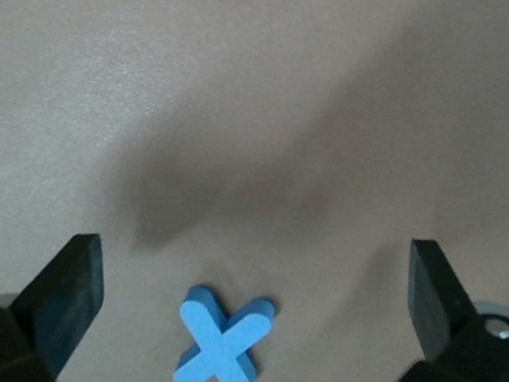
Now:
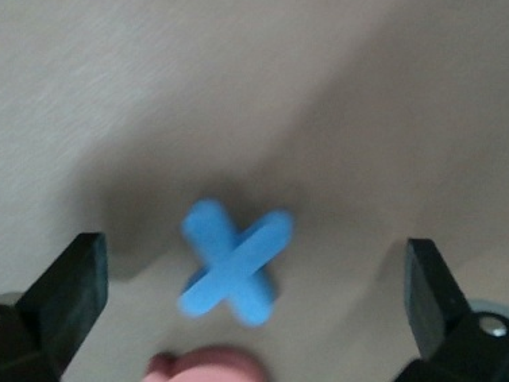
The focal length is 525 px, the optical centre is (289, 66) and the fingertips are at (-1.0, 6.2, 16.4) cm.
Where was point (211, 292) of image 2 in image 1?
[201, 370]
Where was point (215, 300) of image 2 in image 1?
[204, 377]
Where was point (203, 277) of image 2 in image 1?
[195, 356]
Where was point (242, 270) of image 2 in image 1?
[229, 352]
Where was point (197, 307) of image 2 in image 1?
[189, 381]
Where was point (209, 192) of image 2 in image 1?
[203, 280]
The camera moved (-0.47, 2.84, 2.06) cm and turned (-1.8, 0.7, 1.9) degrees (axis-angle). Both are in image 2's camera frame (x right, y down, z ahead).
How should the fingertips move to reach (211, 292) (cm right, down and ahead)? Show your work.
Match in image 1: (201, 370)
Lens distortion: small
Corrected for the turn = (201, 370) rotated by (1.8, -0.7, -1.9) degrees = (206, 352)
Disparity in y = 352 - 292 = 60 px
Pixels from centre = 352 - 66 = 286 px
Depth = (focal length × move down - pixels from centre × move ahead) / disparity = (525 × 2.84 - 286 × 2.06) / 60 = (1491 - 589.16) / 60 = 901.84 / 60 = 15.0 cm
Right of the camera = (x - centre x) × depth / focal length = (211 - 289) × 15.0 / 525 = -2.2 cm
Down from the camera = (y - centre y) × depth / focal length = (292 - 66) × 15.0 / 525 = 6.5 cm
Offset = (right, down, depth) - fingertips = (-2.2, 6.5, 15.0) - (-1.0, 6.2, 16.4) = (-1.2, 0.3, -1.4) cm
Between the fingers? yes
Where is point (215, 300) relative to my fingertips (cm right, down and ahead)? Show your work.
Match in image 1: (204, 377)
Lens distortion: small
Corrected for the turn = (204, 377) rotated by (1.8, -0.7, -1.9) degrees = (209, 358)
Disparity in y = 358 - 300 = 58 px
Pixels from centre = 358 - 66 = 292 px
Depth = (focal length × move down - pixels from centre × move ahead) / disparity = (525 × 2.84 - 292 × 2.06) / 58 = (1491 - 601.52) / 58 = 889.48 / 58 = 15.3 cm
Right of the camera = (x - centre x) × depth / focal length = (215 - 289) × 15.3 / 525 = -2.2 cm
Down from the camera = (y - centre y) × depth / focal length = (300 - 66) × 15.3 / 525 = 6.8 cm
Offset = (right, down, depth) - fingertips = (-2.2, 6.8, 15.3) - (-1.0, 6.2, 16.4) = (-1.2, 0.6, -1.1) cm
Between the fingers? yes
